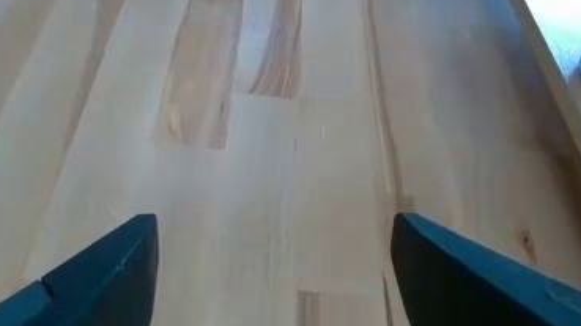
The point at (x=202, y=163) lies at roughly 28.8 centimetres from the camera.
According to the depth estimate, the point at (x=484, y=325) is 7.8 centimetres from the camera.
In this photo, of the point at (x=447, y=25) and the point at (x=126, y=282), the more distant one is the point at (x=447, y=25).
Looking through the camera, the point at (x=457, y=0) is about 42.8 centimetres away.
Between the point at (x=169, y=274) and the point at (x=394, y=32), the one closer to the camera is the point at (x=169, y=274).
